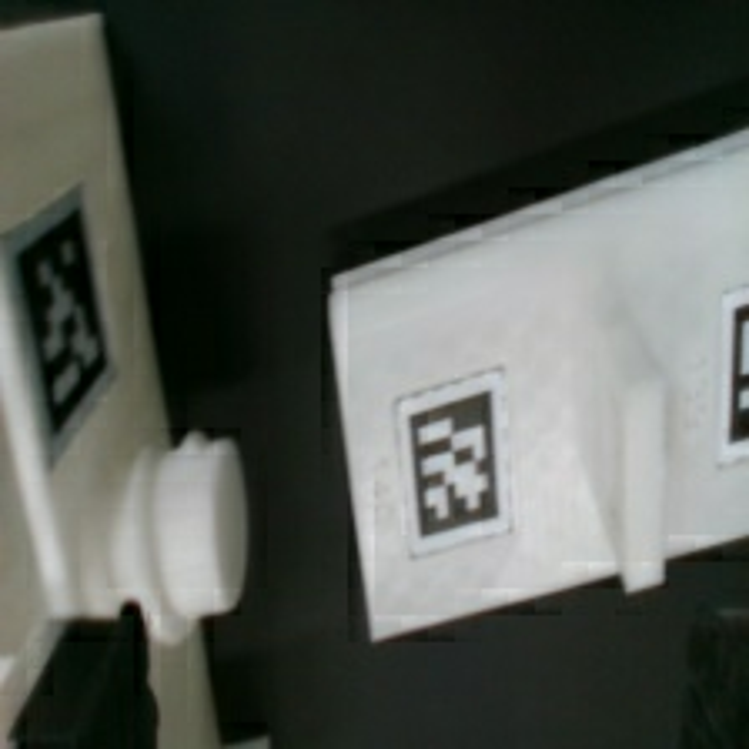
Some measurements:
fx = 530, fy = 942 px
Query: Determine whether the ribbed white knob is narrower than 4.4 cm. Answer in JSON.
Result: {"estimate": true}
